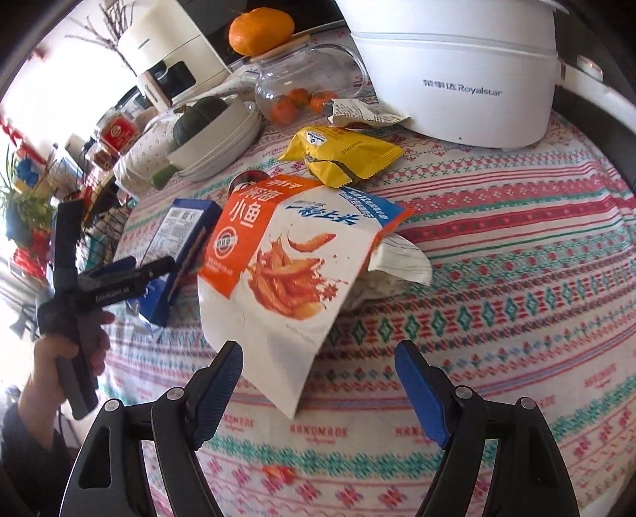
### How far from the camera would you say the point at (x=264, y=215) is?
around 15.5 centimeters

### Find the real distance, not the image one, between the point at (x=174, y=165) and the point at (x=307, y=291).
around 32.0 centimeters

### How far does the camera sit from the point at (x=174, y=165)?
around 29.0 centimeters

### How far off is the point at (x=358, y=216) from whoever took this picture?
around 13.7 centimeters

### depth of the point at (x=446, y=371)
around 12.7 centimeters

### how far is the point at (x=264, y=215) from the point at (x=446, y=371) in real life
around 15.2 centimeters

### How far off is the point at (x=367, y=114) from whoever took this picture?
around 18.6 centimeters

